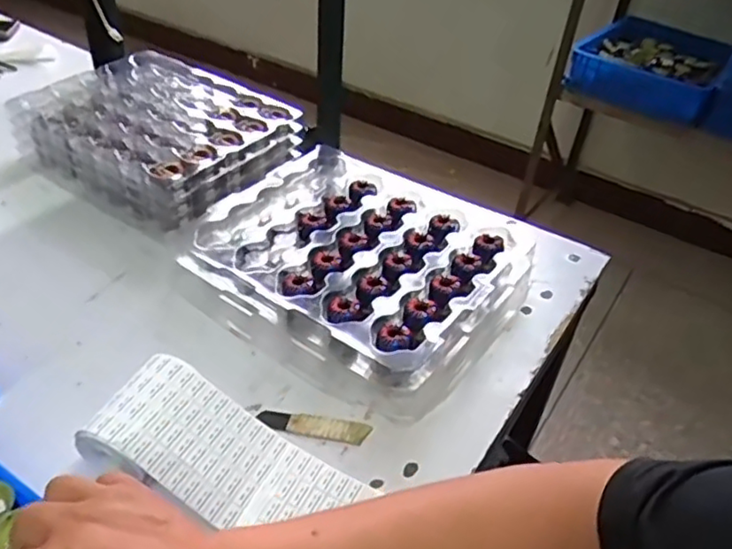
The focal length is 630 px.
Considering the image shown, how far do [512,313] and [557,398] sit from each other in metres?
0.927

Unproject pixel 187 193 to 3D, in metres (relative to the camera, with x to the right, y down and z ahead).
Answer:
(-0.204, -0.092, 0.715)

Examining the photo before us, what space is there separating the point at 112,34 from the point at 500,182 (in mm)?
1617

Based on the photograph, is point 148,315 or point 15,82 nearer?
point 148,315

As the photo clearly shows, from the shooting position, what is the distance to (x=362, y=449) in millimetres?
520

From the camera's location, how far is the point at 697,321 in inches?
68.37

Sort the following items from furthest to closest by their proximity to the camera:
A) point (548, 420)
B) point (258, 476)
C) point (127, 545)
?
point (548, 420), point (258, 476), point (127, 545)

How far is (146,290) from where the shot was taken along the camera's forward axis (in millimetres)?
661

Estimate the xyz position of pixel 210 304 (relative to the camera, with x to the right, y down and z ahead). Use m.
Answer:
(-0.161, 0.031, 0.645)

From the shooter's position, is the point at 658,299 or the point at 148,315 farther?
the point at 658,299

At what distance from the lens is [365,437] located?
1.734 ft

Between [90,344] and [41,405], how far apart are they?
0.249ft

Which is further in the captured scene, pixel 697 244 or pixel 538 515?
pixel 697 244

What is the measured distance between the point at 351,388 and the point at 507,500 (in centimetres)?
22.5

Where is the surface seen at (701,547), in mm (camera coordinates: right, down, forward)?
(161, 131, 302)

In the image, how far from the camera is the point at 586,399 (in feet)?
4.973

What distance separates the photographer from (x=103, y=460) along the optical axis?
46.8cm

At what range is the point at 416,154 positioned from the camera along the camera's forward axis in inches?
92.77

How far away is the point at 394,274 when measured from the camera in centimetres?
60.9

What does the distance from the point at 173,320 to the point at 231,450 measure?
0.192 m

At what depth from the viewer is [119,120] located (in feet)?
2.658

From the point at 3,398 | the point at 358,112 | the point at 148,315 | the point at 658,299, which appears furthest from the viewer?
the point at 358,112

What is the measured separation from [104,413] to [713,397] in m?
1.533
